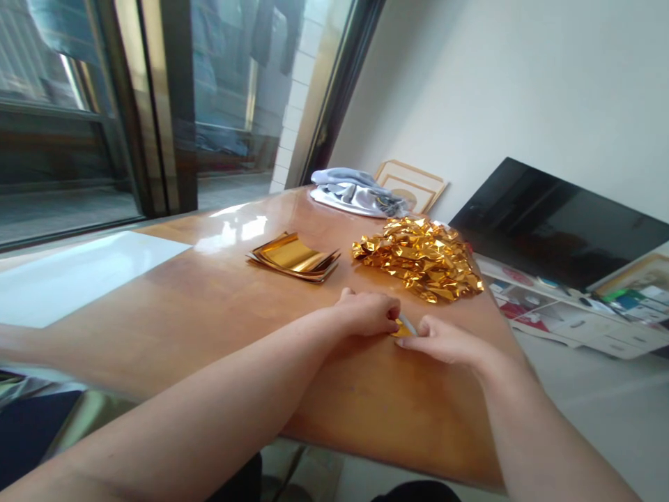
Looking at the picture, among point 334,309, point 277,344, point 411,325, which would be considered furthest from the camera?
point 411,325

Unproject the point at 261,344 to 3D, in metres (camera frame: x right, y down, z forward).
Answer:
(-0.069, 0.123, 0.234)

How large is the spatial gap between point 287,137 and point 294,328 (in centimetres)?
151.3

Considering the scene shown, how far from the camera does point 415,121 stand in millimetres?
1295

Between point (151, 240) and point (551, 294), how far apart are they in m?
2.060

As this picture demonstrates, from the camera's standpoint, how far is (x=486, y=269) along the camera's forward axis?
55.42 inches

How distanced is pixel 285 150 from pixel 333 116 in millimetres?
380

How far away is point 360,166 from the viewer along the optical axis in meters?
1.624

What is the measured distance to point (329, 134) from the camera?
50.67 inches

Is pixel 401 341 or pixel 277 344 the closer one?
pixel 277 344

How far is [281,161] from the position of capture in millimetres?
1490

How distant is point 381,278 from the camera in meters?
0.524

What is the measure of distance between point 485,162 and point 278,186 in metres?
1.312

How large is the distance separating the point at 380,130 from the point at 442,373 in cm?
168.9

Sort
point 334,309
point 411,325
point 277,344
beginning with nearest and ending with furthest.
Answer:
1. point 277,344
2. point 334,309
3. point 411,325

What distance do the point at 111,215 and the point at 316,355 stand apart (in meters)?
1.845

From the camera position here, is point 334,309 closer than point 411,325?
Yes

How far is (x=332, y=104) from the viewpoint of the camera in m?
1.157

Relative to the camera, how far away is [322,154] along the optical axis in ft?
4.494

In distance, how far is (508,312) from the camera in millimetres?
1503

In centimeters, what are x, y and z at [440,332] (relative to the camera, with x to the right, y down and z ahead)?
(15.2, 15.8, 29.2)

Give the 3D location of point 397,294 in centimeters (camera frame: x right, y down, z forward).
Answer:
(14.2, 13.0, 47.6)
